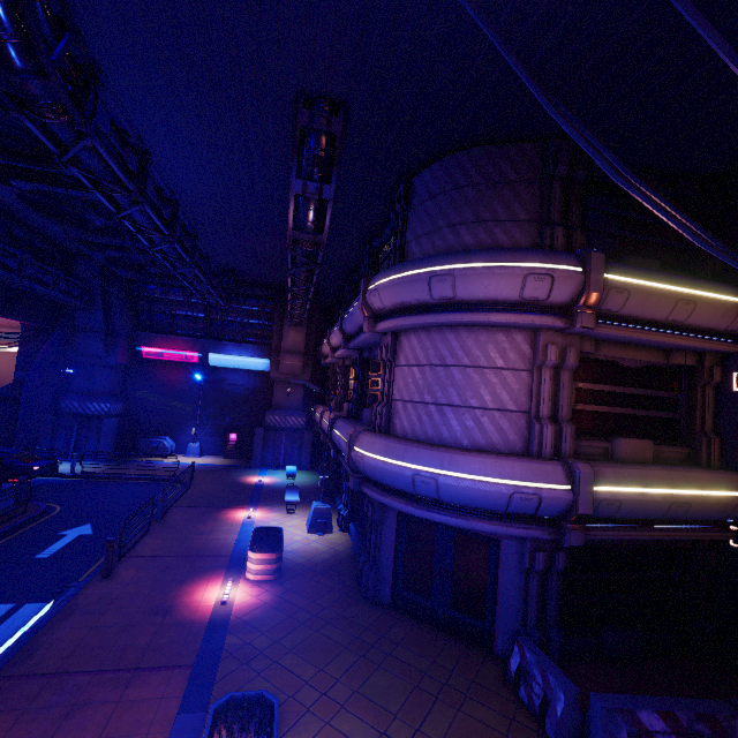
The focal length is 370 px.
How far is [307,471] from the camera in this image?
85.8ft

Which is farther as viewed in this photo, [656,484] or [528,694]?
[656,484]

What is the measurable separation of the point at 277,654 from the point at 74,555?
8445 millimetres

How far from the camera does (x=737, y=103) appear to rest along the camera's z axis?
25.9 feet

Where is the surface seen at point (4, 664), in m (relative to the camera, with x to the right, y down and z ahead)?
(-7.04, 5.71, 7.12)

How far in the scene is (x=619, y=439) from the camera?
9.17 meters

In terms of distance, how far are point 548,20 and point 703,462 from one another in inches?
418

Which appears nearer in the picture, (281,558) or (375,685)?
(375,685)

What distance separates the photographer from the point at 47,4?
5.64m

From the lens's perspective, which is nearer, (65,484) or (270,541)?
(270,541)

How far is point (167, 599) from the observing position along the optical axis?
9680 millimetres

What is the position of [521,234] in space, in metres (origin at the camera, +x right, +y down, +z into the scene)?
(3.77, -3.31, 9.10)

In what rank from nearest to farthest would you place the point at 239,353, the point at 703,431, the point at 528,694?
the point at 528,694
the point at 703,431
the point at 239,353

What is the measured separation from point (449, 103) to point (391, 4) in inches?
100

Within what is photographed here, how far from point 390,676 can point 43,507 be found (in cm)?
1567

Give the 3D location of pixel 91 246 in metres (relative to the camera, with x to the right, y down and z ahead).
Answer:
(-13.40, -5.93, 17.83)

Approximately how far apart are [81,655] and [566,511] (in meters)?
10.4

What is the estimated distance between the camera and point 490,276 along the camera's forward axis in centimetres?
819

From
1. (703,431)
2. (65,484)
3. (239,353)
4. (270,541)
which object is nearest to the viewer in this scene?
(703,431)

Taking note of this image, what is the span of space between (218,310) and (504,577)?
25.2m

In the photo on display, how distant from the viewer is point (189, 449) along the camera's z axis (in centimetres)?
2723

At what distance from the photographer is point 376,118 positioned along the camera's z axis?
9242 millimetres

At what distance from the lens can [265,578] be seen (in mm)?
10898
